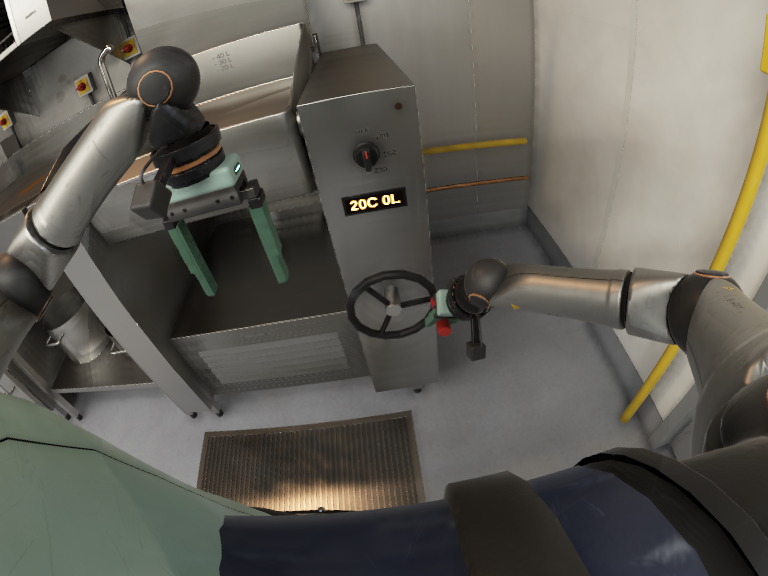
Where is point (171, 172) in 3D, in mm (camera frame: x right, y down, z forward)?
(-175, -95, 268)

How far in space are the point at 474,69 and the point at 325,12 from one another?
0.572 m

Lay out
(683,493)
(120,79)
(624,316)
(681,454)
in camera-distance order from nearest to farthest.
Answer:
(683,493)
(624,316)
(681,454)
(120,79)

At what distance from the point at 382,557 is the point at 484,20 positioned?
1.471 m

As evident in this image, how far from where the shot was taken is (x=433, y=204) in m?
1.591

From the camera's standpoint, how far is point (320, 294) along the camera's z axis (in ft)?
3.099

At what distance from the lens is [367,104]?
0.517 meters

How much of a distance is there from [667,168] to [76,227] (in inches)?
41.95

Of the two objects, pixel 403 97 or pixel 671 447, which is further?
pixel 671 447

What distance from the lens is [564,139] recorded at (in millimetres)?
1150

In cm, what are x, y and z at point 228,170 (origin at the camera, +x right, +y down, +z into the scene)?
(-13.7, -10.4, 30.3)

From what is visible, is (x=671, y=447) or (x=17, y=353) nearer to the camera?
(x=671, y=447)

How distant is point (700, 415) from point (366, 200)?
573 mm

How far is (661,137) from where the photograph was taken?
66.8 centimetres

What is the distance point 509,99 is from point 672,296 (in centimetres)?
126.0

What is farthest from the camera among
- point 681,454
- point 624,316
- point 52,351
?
point 52,351

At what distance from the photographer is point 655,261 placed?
800 mm

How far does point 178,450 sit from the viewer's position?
107.2 cm

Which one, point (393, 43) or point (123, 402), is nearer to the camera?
point (393, 43)

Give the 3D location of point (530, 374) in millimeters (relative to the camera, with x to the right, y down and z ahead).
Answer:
(470, 277, 1128)

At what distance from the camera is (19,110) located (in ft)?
2.932

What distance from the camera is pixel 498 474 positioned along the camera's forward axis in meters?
0.070

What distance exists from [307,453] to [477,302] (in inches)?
31.89
